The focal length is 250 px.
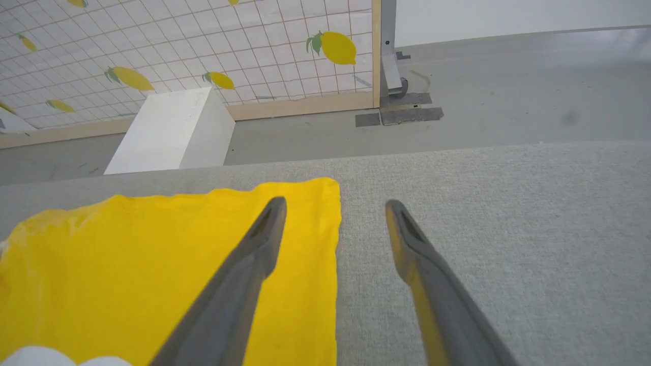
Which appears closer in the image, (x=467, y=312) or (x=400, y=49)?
(x=467, y=312)

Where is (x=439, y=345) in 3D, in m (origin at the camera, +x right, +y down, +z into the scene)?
(0.028, 0.041, 0.062)

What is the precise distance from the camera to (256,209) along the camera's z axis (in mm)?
234

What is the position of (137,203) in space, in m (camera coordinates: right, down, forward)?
(-0.197, 0.022, 0.256)

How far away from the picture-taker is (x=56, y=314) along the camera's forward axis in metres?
0.198

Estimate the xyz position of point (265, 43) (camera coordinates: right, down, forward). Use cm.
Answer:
(-15.0, -33.8, 60.9)

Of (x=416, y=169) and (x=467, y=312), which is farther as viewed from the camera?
(x=416, y=169)

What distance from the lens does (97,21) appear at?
55.9 centimetres

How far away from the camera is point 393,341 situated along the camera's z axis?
6.28 inches

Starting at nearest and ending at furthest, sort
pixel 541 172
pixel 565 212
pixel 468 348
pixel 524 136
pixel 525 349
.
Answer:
pixel 468 348 → pixel 525 349 → pixel 565 212 → pixel 541 172 → pixel 524 136

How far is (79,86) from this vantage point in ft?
2.359

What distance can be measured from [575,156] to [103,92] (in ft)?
3.534

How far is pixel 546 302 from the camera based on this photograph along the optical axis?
6.32 inches

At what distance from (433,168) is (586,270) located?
0.129m

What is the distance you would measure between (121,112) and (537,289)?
108.9 centimetres

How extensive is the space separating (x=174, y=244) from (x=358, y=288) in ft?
0.544

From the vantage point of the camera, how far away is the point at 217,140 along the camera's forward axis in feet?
2.415

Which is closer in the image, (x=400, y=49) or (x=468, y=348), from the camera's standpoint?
(x=468, y=348)

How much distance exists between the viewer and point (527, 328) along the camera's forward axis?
0.154m

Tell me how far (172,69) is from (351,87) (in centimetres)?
49.7

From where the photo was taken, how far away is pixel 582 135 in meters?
0.592

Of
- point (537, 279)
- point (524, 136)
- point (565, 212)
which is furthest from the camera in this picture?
point (524, 136)

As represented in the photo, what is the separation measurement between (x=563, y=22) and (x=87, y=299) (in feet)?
3.857
